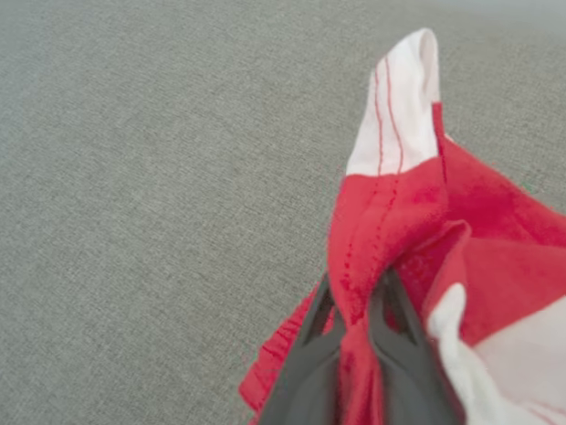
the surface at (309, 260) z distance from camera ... 205 mm
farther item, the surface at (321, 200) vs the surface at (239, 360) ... The surface at (321, 200)
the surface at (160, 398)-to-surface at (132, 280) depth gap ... 33 mm
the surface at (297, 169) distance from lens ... 235 mm
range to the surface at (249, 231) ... 222 mm
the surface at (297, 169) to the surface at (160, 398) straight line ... 123 mm
